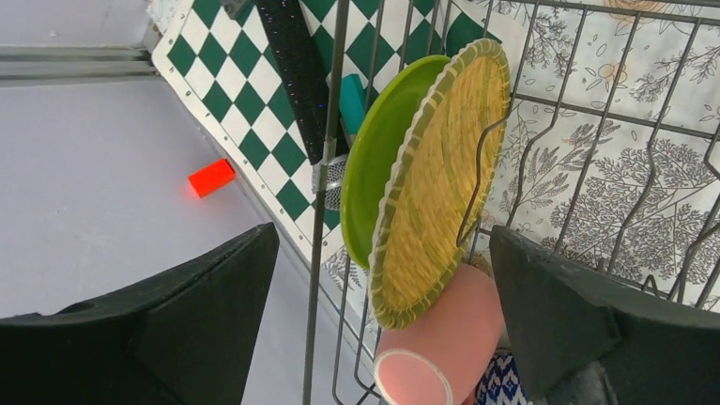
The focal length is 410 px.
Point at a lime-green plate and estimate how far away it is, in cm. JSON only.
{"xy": [390, 114], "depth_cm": 22.4}
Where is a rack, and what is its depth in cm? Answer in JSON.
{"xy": [697, 12], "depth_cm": 24.1}
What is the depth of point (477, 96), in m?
0.249
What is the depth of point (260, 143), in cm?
45.2
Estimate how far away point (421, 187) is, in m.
0.237
